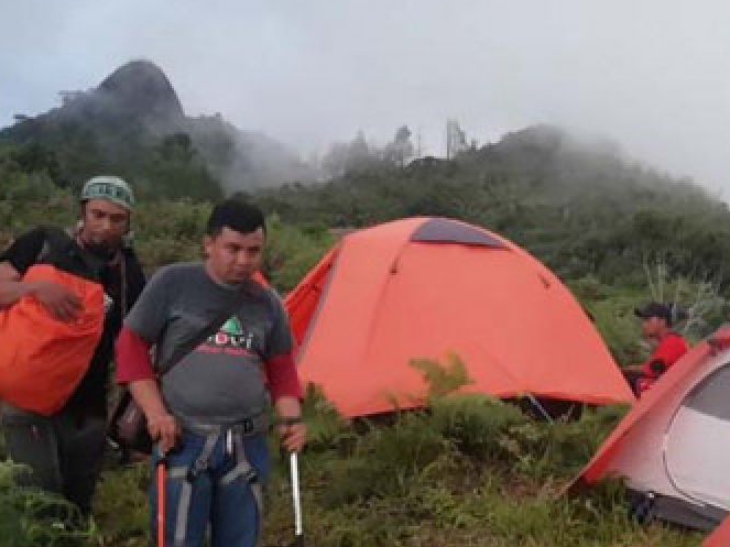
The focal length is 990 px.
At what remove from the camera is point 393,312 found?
7602mm

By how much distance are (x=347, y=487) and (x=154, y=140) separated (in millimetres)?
54440

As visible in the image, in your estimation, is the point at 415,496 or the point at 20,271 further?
the point at 415,496

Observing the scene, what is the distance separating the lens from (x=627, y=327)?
451 inches

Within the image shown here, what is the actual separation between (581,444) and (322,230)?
10413 millimetres

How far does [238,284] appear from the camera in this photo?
3473 millimetres

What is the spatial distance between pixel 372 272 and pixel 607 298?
8.94 metres

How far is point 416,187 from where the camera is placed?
51.3 meters

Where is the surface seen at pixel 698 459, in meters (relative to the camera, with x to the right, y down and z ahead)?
(1.90, 1.06, 5.49)

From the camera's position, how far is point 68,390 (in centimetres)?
405

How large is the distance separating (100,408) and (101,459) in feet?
0.83

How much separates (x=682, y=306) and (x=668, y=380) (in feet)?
78.0

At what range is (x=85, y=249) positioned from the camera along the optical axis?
4103mm

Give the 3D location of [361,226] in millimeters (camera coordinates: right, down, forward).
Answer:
(-98, -1658, 35133)

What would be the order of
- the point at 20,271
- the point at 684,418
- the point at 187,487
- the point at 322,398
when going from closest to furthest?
the point at 187,487
the point at 20,271
the point at 684,418
the point at 322,398

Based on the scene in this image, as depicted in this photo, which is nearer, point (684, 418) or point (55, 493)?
point (55, 493)

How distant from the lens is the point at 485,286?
7907mm

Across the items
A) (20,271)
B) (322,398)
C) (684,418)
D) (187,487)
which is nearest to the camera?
(187,487)

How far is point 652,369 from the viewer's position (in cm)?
754

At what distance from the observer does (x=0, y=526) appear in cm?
354

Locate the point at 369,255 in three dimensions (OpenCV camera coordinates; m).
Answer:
(0.04, -0.14, 8.01)

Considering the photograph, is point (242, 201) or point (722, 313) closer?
point (242, 201)

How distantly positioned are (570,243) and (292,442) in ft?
124
